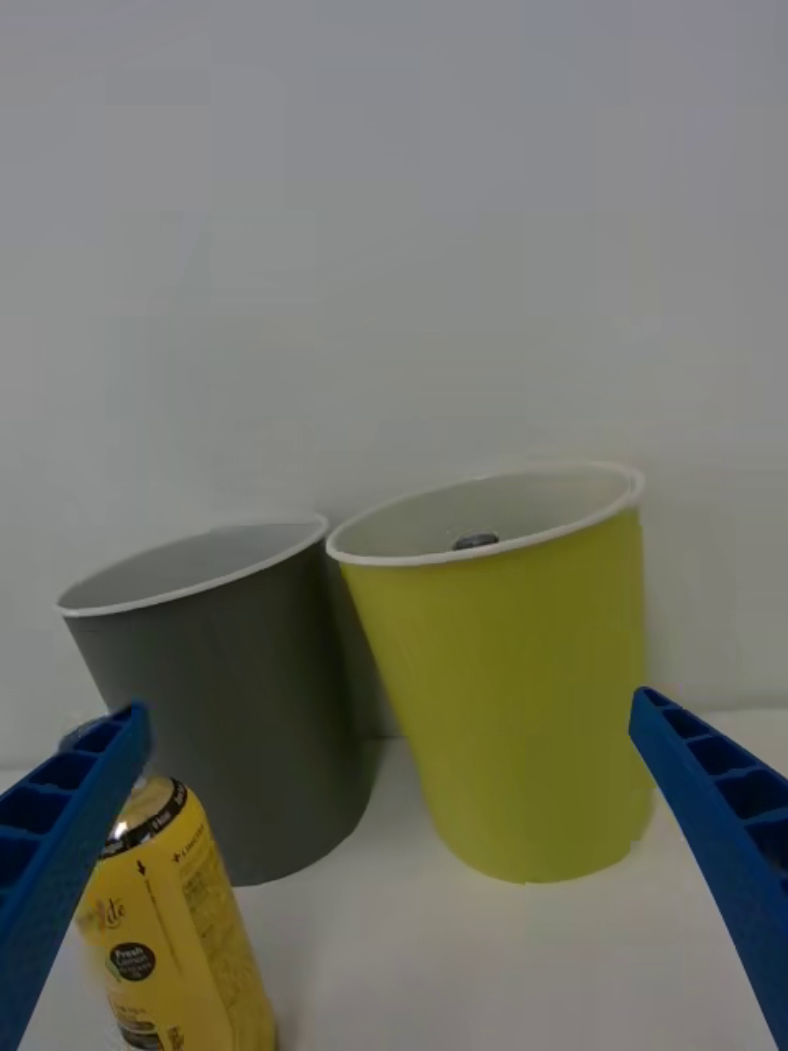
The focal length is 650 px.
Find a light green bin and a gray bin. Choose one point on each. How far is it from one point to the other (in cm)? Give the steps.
Light green bin: pixel (513, 674), depth ≈ 35.4 cm
Gray bin: pixel (232, 690), depth ≈ 41.0 cm
Difference in the image plane ≈ 17.0 cm
Depth difference = 41.0 - 35.4 = 5.6 cm
Total distance = √(difference in the image plane² + depth difference²) = √(17.0² + 5.6²) = 17.9 cm
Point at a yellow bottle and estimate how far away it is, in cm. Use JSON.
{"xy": [163, 927], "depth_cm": 26.4}
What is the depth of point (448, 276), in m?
0.47
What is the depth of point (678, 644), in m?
0.52
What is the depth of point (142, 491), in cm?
58.6
